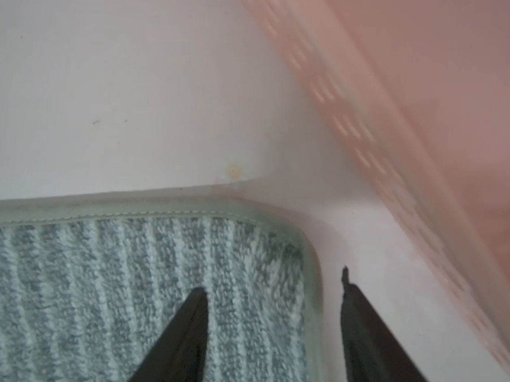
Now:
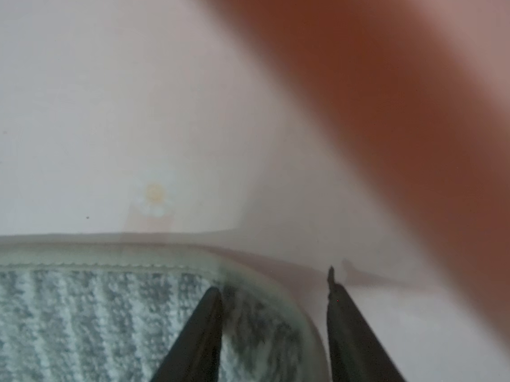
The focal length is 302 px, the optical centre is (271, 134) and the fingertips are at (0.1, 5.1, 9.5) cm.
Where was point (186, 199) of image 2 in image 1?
[256, 176]
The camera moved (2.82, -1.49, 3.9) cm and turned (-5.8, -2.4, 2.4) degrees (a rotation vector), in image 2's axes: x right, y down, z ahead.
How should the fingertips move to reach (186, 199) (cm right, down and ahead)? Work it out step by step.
In image 1: (256, 176)
Lens distortion: small
With the camera's turn undone = (256, 176) rotated by (5.8, 2.4, -2.4) degrees = (270, 145)
Shift in x = 270 - 186 = 84 px
Pixels from centre = 270 - 271 = -1 px
Depth = (focal length * move right - pixels from centre * move ahead) / shift = (302 * 2.82 - (-1) * 3.9) / 84 = (851.64 - (-3.9)) / 84 = 855.54 / 84 = 10.2 cm
Right of the camera = (x - centre x) * depth / focal length = (186 - 271) * 10.2 / 302 = -2.9 cm
Down from the camera = (y - centre y) * depth / focal length = (199 - 134) * 10.2 / 302 = 2.2 cm
Offset = (right, down, depth) - fingertips = (-2.9, 2.2, 10.2) - (0.1, 5.1, 9.5) = (-3.0, -2.9, 0.7) cm
Would closing now pinch that exact spot? no
